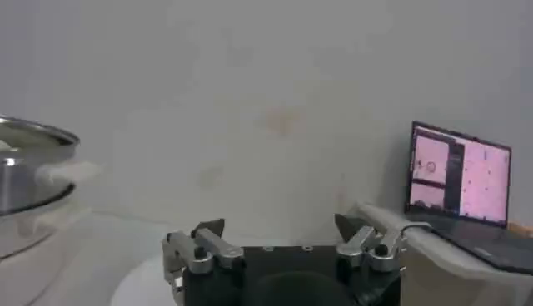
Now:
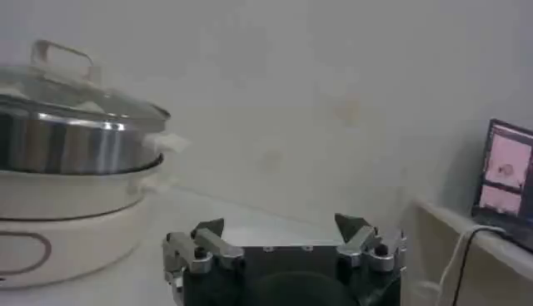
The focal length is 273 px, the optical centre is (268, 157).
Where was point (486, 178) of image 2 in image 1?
[414, 176]
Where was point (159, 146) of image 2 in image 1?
[56, 179]
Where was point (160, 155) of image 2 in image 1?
[70, 185]
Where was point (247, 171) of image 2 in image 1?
[186, 191]
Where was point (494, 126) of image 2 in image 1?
[416, 128]
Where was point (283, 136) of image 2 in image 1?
[220, 152]
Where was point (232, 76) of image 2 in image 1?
[161, 94]
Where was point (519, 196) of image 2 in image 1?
[442, 190]
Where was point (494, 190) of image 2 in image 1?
[421, 187]
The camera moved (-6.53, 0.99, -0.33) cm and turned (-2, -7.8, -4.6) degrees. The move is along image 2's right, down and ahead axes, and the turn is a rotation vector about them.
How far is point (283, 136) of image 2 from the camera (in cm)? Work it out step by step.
In image 1: (220, 152)
Lens distortion: small
Without the rotation = (220, 152) rotated by (2, 7.8, 4.6) degrees = (258, 140)
Parallax in x = 258 − 283 = -25 px
Pixels from centre = 258 − 268 = -10 px
Depth = (focal length × move right − pixels from centre × move ahead) / parallax = (273 × (-6.53) − (-10) × (-0.33)) / (-25) = (-1782.69 − 3.3) / (-25) = -1785.99 / (-25) = 71.4 cm
